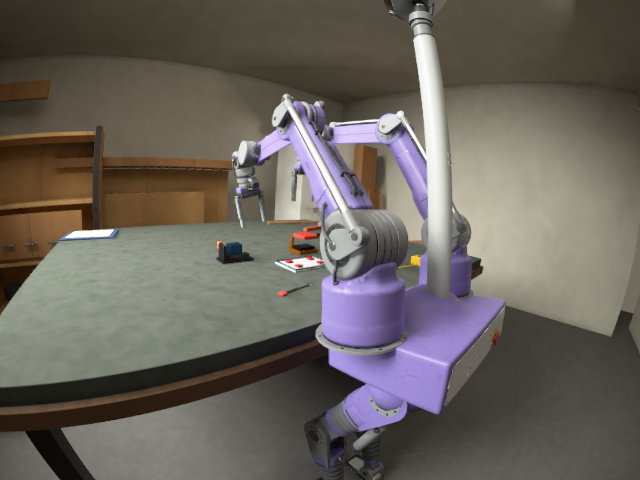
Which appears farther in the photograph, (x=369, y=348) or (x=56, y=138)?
(x=56, y=138)

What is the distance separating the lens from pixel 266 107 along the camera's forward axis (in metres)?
3.56

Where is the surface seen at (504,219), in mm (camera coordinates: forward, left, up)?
(2688, -2084, 232)

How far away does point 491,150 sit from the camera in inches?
106.90

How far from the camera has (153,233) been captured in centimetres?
154.1

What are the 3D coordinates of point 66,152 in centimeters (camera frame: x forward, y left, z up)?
(166.2, 223.0, 77.0)

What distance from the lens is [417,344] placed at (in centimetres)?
41.9

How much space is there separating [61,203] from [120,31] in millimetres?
1707

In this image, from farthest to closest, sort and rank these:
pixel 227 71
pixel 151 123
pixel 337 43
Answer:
1. pixel 227 71
2. pixel 151 123
3. pixel 337 43

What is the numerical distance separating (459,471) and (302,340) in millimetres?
1025

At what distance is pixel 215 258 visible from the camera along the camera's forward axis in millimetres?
1130

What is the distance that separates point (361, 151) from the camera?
347.2 centimetres

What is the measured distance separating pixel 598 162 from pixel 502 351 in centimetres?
217.0

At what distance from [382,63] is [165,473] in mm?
3753

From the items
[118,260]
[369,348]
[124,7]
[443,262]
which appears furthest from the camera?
[124,7]

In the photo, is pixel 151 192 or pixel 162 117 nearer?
pixel 151 192

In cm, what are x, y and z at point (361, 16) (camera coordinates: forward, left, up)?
(178.2, -34.3, 184.5)

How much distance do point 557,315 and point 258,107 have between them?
177.65 inches

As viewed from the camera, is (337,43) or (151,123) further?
(151,123)

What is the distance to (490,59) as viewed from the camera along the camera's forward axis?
2014mm

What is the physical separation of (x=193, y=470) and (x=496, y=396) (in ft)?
5.46

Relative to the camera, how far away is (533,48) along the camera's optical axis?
1544mm

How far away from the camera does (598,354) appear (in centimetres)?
145.1
